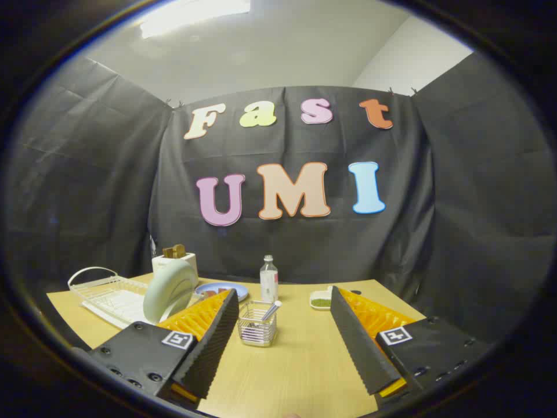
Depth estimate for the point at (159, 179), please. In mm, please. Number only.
1084
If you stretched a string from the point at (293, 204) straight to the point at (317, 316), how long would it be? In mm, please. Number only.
636
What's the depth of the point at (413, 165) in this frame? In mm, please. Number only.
786
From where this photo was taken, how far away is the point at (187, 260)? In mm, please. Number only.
695
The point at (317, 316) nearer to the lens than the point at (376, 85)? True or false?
true
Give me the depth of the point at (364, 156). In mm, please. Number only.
918
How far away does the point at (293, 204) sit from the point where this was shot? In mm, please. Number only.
964
